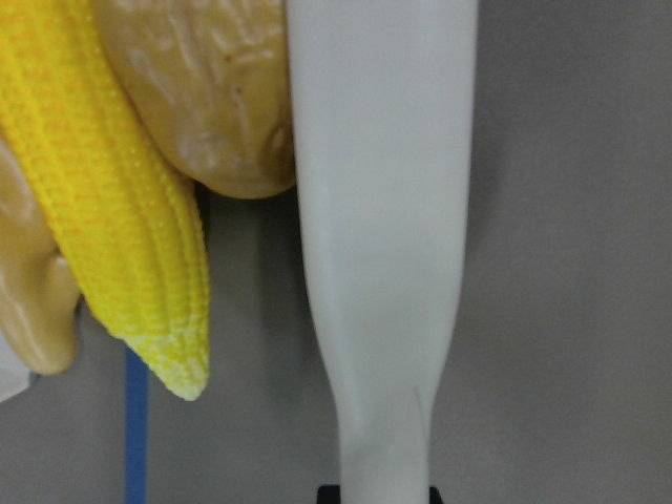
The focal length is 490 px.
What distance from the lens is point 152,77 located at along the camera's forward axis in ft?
0.357

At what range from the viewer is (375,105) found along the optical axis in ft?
0.306

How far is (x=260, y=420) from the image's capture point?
199 millimetres

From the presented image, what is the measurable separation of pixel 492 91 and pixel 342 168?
76mm

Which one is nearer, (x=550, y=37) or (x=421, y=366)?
(x=421, y=366)

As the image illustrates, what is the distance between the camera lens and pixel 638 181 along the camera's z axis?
15.5cm

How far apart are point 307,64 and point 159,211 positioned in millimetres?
65

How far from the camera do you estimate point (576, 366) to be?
0.591 feet

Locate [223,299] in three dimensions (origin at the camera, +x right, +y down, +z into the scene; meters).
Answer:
(-0.043, 0.019, 0.182)

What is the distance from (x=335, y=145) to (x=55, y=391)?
179 mm

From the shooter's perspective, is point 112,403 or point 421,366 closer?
point 421,366

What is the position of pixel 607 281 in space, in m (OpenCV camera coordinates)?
(0.094, 0.011, 0.168)

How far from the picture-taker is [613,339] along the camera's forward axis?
0.575 feet

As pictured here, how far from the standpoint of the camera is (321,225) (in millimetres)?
100

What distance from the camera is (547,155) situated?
6.08 inches

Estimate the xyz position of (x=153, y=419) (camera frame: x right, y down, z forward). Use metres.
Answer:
(-0.077, 0.071, 0.205)

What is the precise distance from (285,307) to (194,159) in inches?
3.08

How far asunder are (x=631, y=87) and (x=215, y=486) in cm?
22.0

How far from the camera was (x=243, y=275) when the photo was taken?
7.00 inches

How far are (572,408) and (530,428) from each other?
0.018 m

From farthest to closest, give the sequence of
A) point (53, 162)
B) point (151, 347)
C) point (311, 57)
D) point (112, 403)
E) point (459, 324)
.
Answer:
1. point (112, 403)
2. point (459, 324)
3. point (151, 347)
4. point (53, 162)
5. point (311, 57)

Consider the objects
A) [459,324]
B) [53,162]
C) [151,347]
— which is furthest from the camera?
[459,324]
